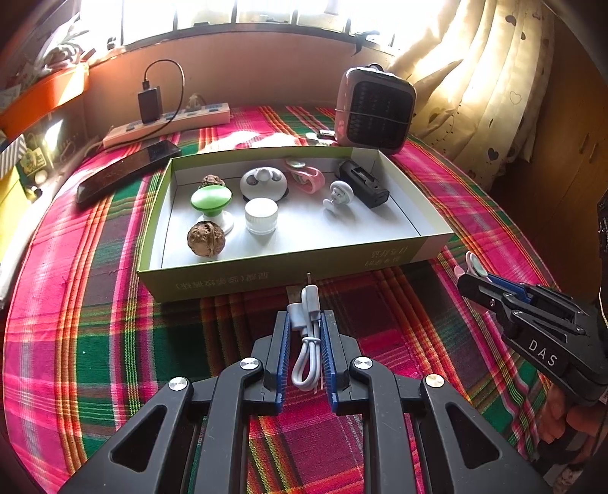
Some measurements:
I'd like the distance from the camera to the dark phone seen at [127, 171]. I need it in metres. I'd say 0.222 metres.
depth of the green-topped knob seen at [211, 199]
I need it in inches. 6.4 inches from the camera.
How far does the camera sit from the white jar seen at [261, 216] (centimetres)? Around 17.7 centimetres.
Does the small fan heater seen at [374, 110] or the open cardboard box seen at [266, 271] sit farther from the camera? The small fan heater is further.
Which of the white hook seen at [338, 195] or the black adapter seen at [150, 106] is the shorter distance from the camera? Pretty sure it's the white hook.
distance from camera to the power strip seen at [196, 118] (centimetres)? 33.0 centimetres from the camera.
